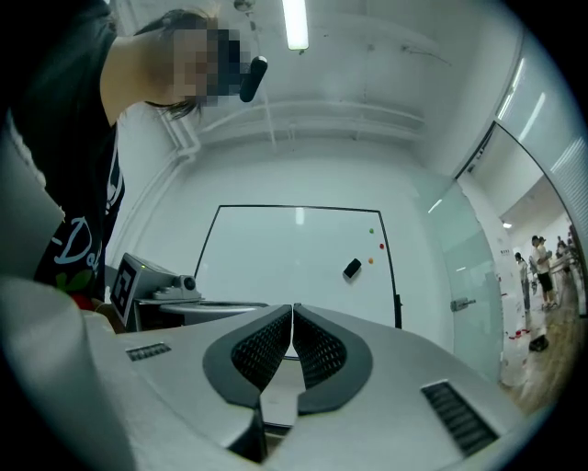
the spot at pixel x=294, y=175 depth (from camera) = 1.44 m
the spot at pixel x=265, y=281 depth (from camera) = 0.67 m
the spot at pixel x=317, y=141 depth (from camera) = 1.77 m
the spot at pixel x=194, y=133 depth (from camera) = 1.23 m
